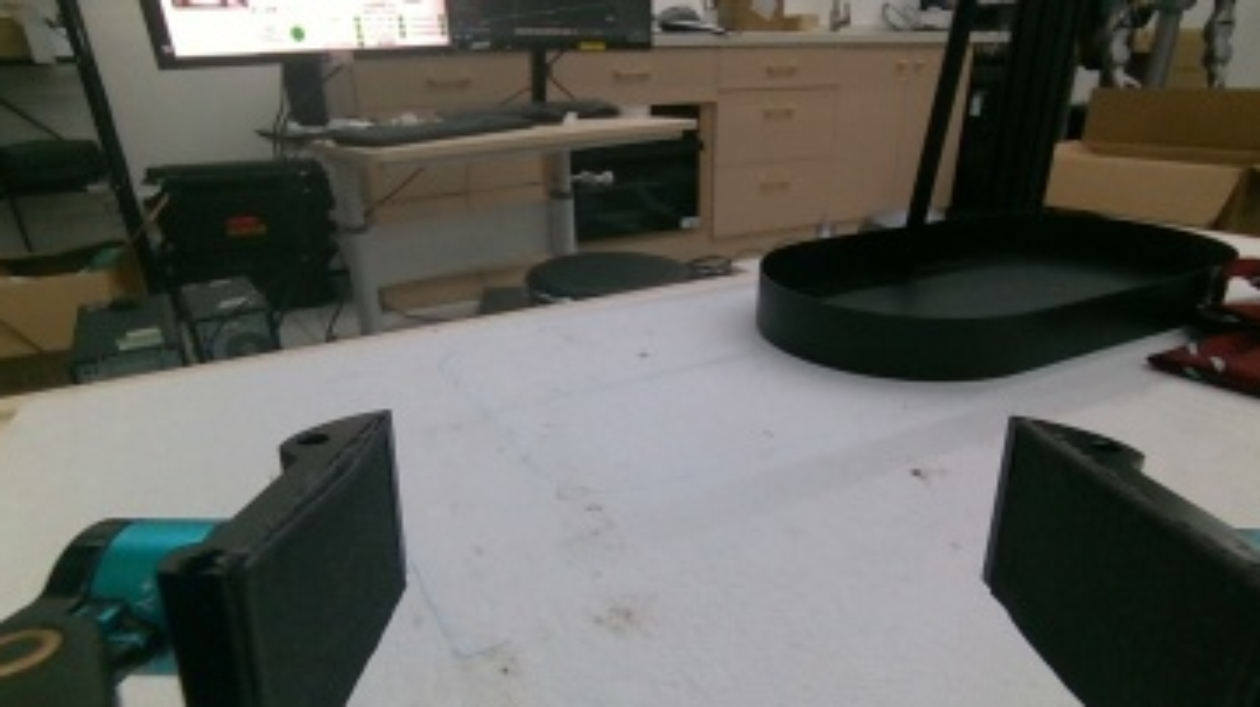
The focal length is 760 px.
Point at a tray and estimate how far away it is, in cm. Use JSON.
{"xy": [999, 288], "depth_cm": 47.1}
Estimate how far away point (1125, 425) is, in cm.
29.9
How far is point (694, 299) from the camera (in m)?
0.470
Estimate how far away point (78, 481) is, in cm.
28.4
